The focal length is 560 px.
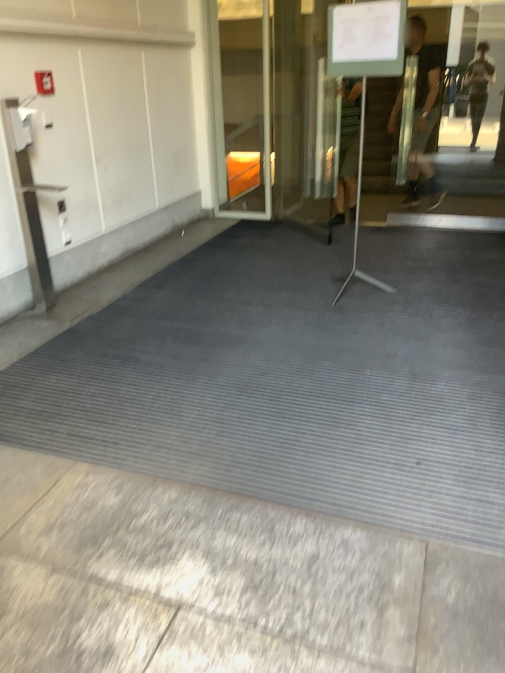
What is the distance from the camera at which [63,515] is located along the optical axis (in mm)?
2008

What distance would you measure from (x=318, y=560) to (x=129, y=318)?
227cm

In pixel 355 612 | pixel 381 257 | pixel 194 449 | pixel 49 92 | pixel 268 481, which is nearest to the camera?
pixel 355 612

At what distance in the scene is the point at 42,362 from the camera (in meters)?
3.11

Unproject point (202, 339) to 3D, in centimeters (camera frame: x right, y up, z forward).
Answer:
(-29, -6, 333)

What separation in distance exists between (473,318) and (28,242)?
288cm

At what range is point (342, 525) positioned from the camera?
1.92 m

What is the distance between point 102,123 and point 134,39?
0.82 m

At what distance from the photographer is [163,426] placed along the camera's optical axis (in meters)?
2.51

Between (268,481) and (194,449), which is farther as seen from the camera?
(194,449)

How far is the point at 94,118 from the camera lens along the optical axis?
4.30m

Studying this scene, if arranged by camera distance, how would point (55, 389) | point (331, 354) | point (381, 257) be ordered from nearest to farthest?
point (55, 389) < point (331, 354) < point (381, 257)

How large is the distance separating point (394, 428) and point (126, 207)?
329 centimetres

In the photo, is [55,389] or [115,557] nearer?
[115,557]

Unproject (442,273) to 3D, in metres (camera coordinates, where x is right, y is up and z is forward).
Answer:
(1.45, 0.42, 4.24)

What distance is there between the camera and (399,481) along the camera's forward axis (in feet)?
6.99

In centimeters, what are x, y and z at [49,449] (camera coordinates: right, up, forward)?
(-86, -51, 238)

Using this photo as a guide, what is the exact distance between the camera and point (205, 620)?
1604 millimetres

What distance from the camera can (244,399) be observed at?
8.88 ft

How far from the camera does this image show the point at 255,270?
4.41 metres

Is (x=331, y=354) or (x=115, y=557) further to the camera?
(x=331, y=354)

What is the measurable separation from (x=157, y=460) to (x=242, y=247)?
3.00 m

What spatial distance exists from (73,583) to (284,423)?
111cm
